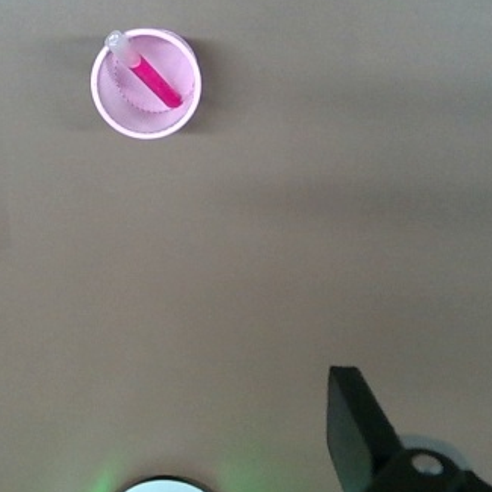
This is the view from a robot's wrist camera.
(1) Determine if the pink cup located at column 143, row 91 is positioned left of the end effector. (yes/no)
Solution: yes
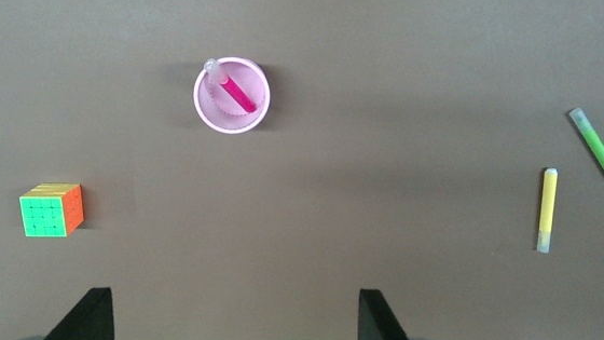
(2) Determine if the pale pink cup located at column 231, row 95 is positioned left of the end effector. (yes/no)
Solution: yes
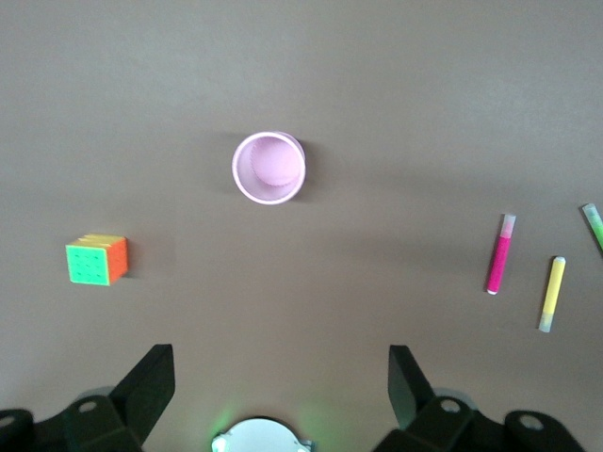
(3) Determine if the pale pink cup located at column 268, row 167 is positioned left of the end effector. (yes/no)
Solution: yes
